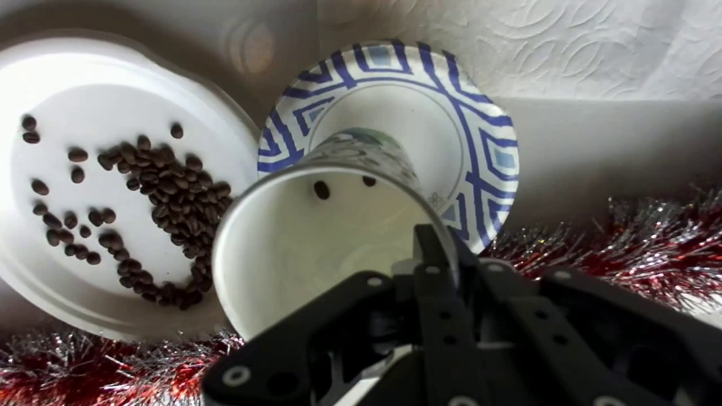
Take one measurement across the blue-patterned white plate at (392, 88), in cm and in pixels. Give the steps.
True span ≈ 13.4 cm
Edges: (285, 89), (518, 172)
Span in the image = √((518 − 285)² + (172 − 89)²) = 247 px
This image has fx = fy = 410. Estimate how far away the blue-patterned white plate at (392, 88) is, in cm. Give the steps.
Depth = focal length × true span / span in the image = 410 × 13.4 / 247 = 22.2 cm
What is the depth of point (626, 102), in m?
0.245
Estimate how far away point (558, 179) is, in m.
0.267
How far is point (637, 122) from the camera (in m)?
0.250
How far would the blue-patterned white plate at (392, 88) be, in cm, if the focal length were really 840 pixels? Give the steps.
Depth = focal length × true span / span in the image = 840 × 13.4 / 247 = 45.6 cm
